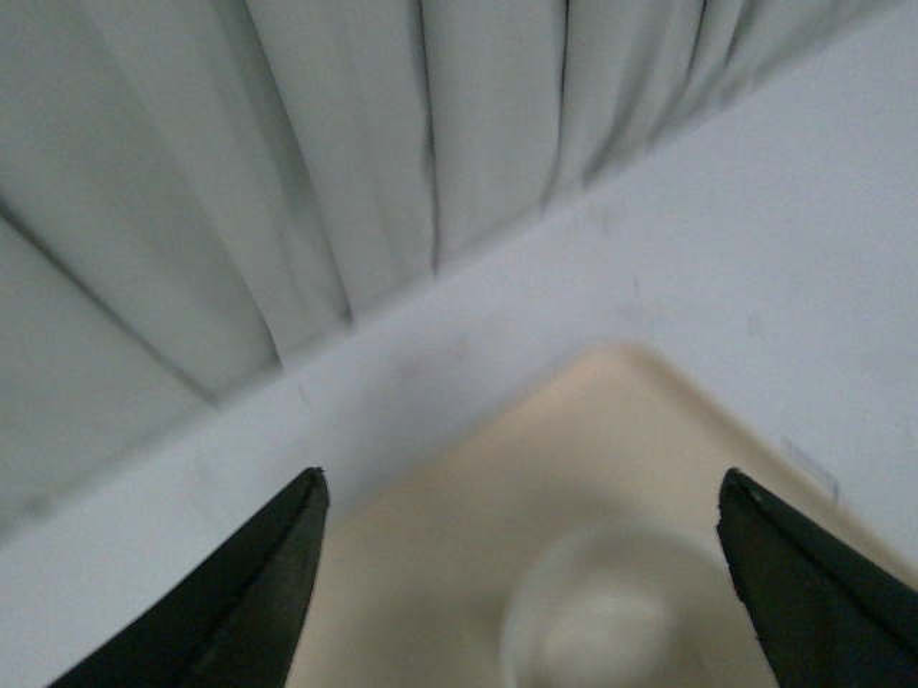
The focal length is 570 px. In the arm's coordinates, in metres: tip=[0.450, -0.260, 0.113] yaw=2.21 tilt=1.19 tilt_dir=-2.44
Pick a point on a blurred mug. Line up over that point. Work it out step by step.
Blurred mug: at (617, 617)
Where the gripper would land: (533, 663)
Error right in the image ≈ 0.039 m
Error up in the image ≈ 0.017 m
Image right, in the arm's axes = (cos(yaw), sin(yaw)) = (cos(2.21), sin(2.21)) = (-0.597, 0.803)
Image up, in the arm's axes = (-sin(yaw), cos(yaw)) = (-0.803, -0.597)
Move = error right * image right + error up * image up = 0.039 * (-0.597, 0.803) + 0.017 * (-0.803, -0.597) = (-0.037, 0.021) m
Target = tip + move = (0.450, -0.260) + (-0.037, 0.021) = (0.413, -0.239) m
Length of the move = sqrt((-0.037)^2 + 0.021^2) = 0.043 m
Lined up before the move (within 0.02 m)? 0.043 >= 0.02, so no
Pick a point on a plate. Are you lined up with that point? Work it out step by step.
Plate: at (472, 502)
Where the gripper would land: (533, 663)
Error right in the image ≈ -0.027 m
Error up in the image ≈ 0.079 m
Image right, in the arm's axes = (cos(yaw), sin(yaw)) = (cos(2.21), sin(2.21)) = (-0.597, 0.803)
Image up, in the arm's axes = (-sin(yaw), cos(yaw)) = (-0.803, -0.597)
Move = error right * image right + error up * image up = -0.027 * (-0.597, 0.803) + 0.079 * (-0.803, -0.597) = (-0.047, -0.069) m
Target = tip + move = (0.450, -0.260) + (-0.047, -0.069) = (0.403, -0.329) m
Length of the move = sqrt((-0.047)^2 + (-0.069)^2) = 0.083 m
Lined up (within 0.02 m)? 0.083 >= 0.02, so no
